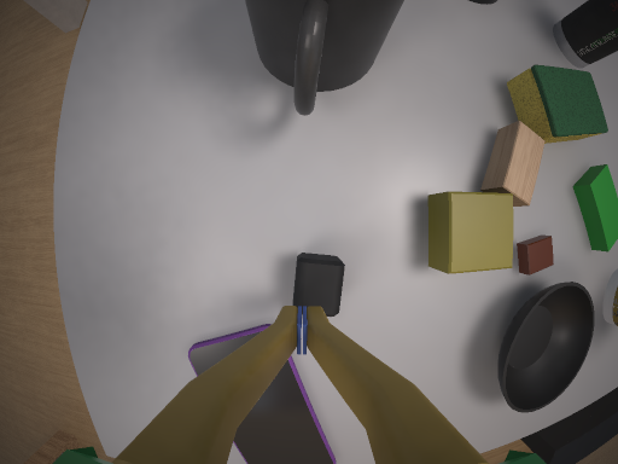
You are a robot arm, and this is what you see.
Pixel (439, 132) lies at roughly 19.3 cm from the camera.
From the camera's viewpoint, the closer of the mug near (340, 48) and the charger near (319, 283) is the mug.
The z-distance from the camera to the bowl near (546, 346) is 20.0 cm.
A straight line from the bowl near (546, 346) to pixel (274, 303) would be 24.7 cm long.
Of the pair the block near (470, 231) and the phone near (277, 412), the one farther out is the phone.
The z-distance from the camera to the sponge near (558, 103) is 15.4 cm.
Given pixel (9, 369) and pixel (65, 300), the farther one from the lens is pixel (9, 369).
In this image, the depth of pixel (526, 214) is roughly 19.8 cm.
